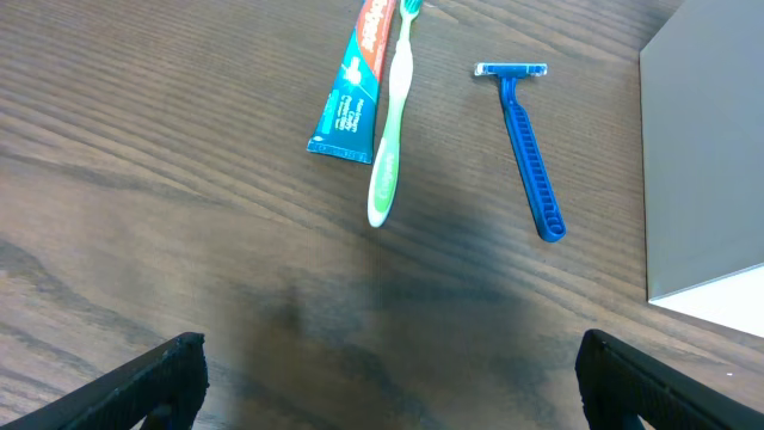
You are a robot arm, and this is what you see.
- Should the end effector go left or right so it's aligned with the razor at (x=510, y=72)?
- right
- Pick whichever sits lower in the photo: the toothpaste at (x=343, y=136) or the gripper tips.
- the gripper tips
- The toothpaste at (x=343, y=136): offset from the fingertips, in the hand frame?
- 2.1 centimeters to the left / 1.9 centimeters up / 13.3 centimeters forward
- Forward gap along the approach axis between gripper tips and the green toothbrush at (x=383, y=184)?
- 11.7 centimeters
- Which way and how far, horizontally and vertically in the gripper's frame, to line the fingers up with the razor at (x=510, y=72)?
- 8.0 centimeters to the right / 4.6 centimeters up
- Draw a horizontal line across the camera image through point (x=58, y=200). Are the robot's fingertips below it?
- yes
